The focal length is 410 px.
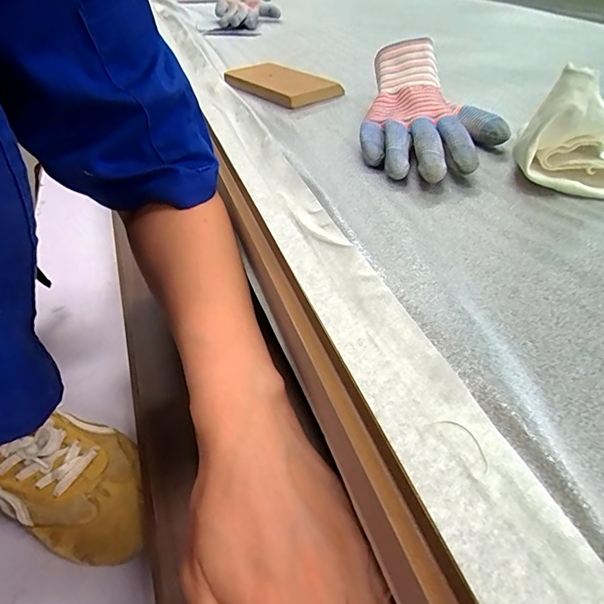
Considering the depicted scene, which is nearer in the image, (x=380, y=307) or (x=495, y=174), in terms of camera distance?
(x=380, y=307)

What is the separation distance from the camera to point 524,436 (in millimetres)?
153

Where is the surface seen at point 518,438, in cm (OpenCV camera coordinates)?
(8.0, 5.0, 15.3)

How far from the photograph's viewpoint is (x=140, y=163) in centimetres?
27.7

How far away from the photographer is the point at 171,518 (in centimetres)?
30.0

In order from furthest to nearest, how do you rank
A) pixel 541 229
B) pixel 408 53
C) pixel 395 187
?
1. pixel 408 53
2. pixel 395 187
3. pixel 541 229

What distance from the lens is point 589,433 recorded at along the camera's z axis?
16.0cm

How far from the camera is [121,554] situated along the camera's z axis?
12.93 inches

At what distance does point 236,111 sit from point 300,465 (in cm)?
36.2

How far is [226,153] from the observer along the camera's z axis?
358 mm

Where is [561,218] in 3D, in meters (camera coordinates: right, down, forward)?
(0.164, -0.053, 0.261)

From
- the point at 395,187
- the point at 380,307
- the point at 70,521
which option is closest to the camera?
the point at 380,307

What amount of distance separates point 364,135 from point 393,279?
18.0cm

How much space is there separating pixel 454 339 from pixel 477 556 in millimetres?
85

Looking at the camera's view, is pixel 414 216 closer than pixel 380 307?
No

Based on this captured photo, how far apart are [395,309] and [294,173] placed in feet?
0.500

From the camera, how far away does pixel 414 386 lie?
0.578 ft

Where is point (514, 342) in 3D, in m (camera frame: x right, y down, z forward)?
(0.100, 0.019, 0.194)

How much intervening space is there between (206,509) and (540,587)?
0.433 feet

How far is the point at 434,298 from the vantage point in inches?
8.07

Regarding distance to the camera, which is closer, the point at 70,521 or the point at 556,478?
the point at 556,478

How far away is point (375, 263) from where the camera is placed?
0.227m

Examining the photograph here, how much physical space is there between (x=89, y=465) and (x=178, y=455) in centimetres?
9.4
